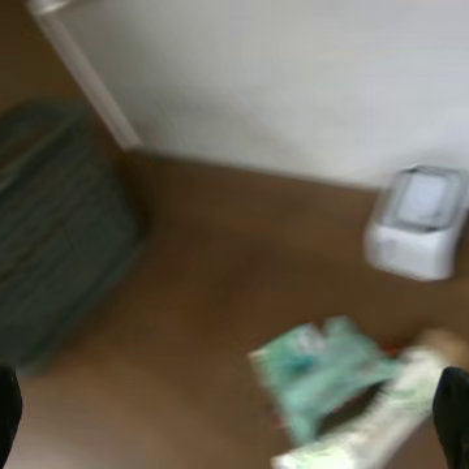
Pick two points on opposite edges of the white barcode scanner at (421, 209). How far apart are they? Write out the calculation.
Actual span ≈ 14.4 cm
Opposite edges: (402, 275), (434, 165)
Apparent span = sqrt((434 - 402)^2 + (275 - 165)^2) = 115 px
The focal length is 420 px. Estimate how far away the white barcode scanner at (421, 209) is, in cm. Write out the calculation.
Distance = focal length * actual span / apparent span = 420 * 14.4 / 115 = 52.6 cm
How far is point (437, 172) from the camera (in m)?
0.519
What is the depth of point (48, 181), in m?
0.608
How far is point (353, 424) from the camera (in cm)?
39.6
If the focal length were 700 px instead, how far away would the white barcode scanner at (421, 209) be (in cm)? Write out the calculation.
Distance = focal length * actual span / apparent span = 700 * 14.4 / 115 = 87.7 cm
